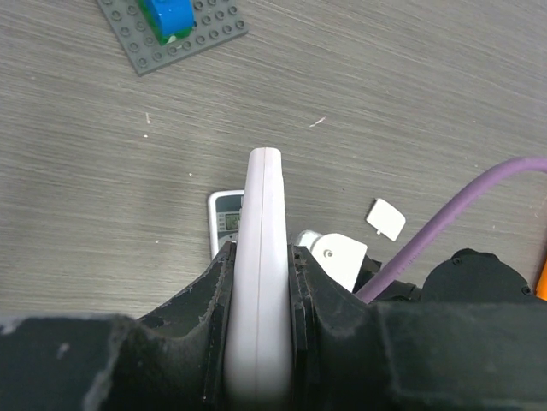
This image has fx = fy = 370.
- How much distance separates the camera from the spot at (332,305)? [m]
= 0.085
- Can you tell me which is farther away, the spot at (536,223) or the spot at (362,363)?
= spot at (536,223)
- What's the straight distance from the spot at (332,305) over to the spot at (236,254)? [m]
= 0.053
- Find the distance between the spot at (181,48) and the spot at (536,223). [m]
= 0.563
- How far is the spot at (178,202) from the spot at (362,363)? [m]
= 0.336
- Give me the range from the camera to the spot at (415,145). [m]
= 0.481
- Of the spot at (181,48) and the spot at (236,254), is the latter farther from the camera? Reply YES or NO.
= NO
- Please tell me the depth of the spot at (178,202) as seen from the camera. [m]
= 0.364
